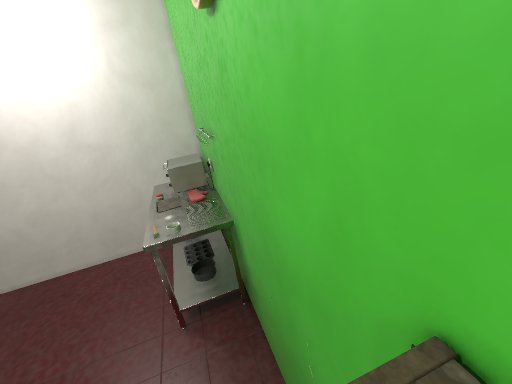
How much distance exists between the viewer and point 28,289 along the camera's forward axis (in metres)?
2.593

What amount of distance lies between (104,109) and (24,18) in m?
0.846

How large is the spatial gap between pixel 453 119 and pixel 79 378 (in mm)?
2362

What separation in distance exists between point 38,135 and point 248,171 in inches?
98.42

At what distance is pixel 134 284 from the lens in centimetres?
239.8

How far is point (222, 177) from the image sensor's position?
163.0cm

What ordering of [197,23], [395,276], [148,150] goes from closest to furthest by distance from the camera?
[395,276], [197,23], [148,150]

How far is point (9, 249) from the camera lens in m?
2.484

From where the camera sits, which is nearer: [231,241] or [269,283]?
[269,283]

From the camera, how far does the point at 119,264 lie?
9.051 feet

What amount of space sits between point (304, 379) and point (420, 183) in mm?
1005

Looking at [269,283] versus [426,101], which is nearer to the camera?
[426,101]

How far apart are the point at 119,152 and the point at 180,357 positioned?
6.629 ft

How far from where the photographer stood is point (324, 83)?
333 millimetres

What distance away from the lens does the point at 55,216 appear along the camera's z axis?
99.35 inches

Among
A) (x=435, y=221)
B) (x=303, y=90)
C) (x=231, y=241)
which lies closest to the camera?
(x=435, y=221)

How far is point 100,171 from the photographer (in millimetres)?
2524

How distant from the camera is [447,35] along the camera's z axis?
7.10 inches

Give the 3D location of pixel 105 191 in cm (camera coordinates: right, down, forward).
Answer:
(-164.7, -0.5, 260.2)

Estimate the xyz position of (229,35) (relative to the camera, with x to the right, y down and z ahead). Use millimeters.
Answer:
(-75, -443, 673)

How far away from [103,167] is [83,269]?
1.259 metres

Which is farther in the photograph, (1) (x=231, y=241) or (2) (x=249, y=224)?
(1) (x=231, y=241)

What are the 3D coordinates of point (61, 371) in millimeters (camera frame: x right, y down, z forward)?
(-1369, 1264, 1674)
